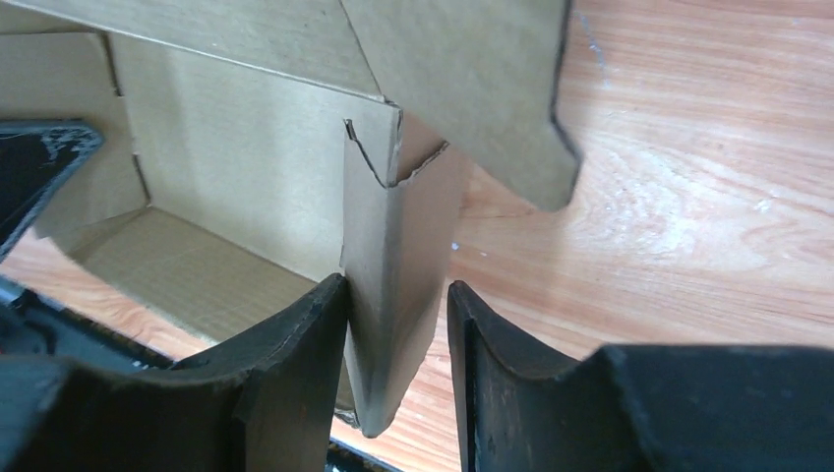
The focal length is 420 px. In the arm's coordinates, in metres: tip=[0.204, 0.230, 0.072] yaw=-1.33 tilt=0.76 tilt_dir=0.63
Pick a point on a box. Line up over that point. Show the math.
Box: pixel (265, 176)
Where the gripper would land: (395, 284)
Gap right in the image ≈ -0.067 m
Gap up in the image ≈ 0.036 m
Image right, in the arm's axes = (cos(yaw), sin(yaw)) = (cos(-1.33), sin(-1.33)) = (0.238, -0.971)
Image up, in the arm's axes = (-sin(yaw), cos(yaw)) = (0.971, 0.238)
Move = gap right * image right + gap up * image up = -0.067 * (0.238, -0.971) + 0.036 * (0.971, 0.238) = (0.019, 0.074) m
Goal = tip + move = (0.204, 0.230) + (0.019, 0.074) = (0.223, 0.304) m
Distance to move = sqrt(0.019^2 + 0.074^2) = 0.076 m
Lined up before moving (within 0.02 m)? 0.076 >= 0.02, so no
